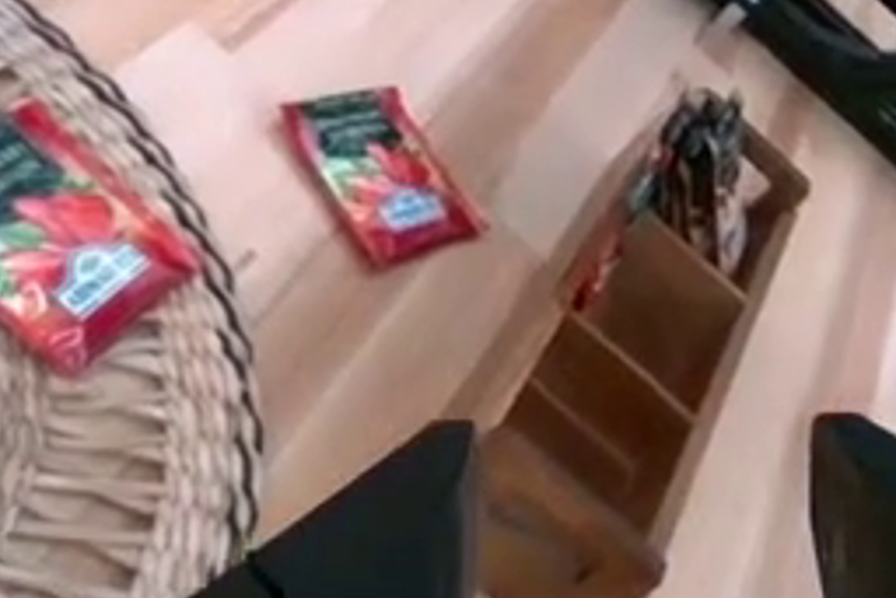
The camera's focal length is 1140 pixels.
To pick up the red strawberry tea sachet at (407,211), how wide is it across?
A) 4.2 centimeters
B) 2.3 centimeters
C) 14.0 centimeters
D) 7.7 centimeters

D

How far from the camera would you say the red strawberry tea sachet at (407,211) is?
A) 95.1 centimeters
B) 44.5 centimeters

B

